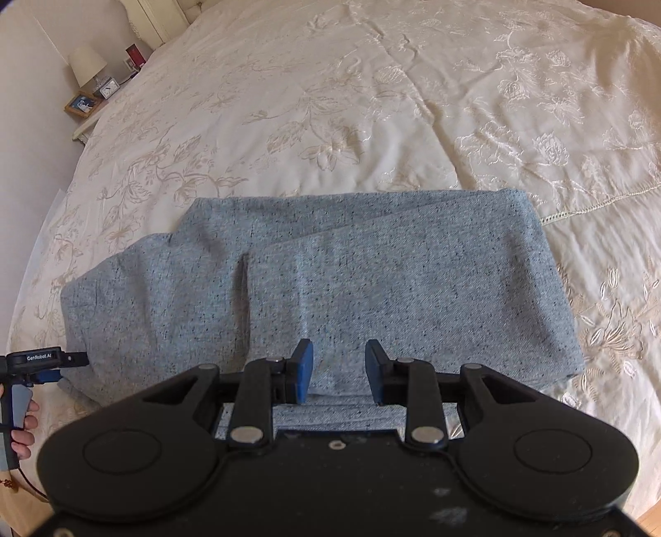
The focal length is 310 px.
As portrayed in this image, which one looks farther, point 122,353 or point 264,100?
point 264,100

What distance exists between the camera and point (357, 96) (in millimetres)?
383

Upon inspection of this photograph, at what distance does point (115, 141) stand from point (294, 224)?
697 mm

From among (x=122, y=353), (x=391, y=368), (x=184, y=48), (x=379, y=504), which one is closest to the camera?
(x=379, y=504)

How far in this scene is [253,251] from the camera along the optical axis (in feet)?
0.905

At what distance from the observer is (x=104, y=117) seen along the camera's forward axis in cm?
74.1

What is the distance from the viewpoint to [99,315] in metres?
0.296

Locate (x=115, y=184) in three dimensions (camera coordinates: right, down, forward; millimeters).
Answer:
(-431, -170, 462)

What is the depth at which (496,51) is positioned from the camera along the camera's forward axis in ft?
1.292

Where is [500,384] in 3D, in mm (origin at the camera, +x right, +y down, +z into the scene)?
(46, 32, 76)

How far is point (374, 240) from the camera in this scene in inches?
10.32

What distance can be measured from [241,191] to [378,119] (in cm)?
19.1

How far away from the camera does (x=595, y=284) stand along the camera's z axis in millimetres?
205

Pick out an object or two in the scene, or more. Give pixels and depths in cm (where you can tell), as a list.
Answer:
- nightstand (87, 127)
- pants (372, 289): 24.9 cm
- embroidered bedspread (372, 103): 36.9 cm

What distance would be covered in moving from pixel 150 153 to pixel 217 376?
1.846ft

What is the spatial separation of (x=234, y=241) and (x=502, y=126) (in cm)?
34.0

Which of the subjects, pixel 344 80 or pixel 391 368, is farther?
pixel 344 80

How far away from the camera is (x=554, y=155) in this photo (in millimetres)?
280
